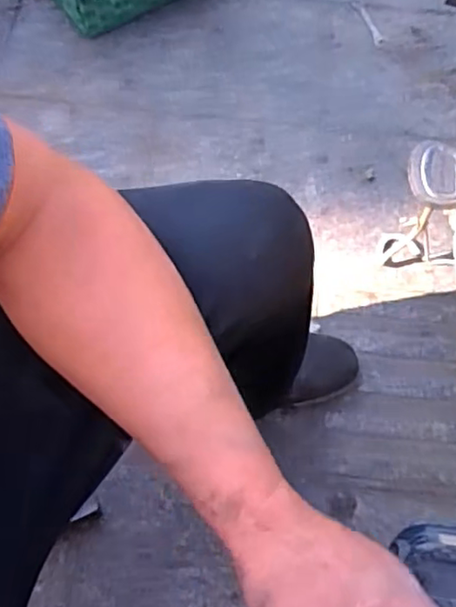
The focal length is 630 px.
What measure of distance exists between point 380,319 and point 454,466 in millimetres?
237

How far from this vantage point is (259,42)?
3.878ft

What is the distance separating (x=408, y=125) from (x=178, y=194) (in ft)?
2.58

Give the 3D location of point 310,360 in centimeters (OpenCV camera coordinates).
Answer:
(11.6, 7.8, 88.7)

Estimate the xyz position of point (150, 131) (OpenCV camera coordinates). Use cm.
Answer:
(-13.6, -30.3, 109.0)

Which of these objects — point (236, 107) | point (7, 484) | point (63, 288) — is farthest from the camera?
point (236, 107)

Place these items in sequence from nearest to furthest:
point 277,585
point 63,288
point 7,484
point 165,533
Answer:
point 277,585
point 63,288
point 7,484
point 165,533

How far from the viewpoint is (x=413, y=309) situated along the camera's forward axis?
0.99m

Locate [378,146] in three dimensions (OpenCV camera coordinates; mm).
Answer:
(268, -280, 1096)

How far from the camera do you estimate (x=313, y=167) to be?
42.59 inches

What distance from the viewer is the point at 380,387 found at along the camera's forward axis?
952 millimetres

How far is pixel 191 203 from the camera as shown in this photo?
1.459ft

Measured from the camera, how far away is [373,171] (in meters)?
1.08

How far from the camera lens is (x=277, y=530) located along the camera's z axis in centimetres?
34.2

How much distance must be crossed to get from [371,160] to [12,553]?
2.895 ft

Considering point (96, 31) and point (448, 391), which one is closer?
point (448, 391)

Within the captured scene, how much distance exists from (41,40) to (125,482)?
824 mm

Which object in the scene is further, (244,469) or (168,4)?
(168,4)

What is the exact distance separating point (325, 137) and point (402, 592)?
2.918 ft

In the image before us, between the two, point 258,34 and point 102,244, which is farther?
point 258,34

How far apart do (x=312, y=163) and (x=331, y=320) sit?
29.0cm

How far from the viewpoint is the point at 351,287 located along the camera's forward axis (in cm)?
99.9

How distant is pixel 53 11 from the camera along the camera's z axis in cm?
118.3
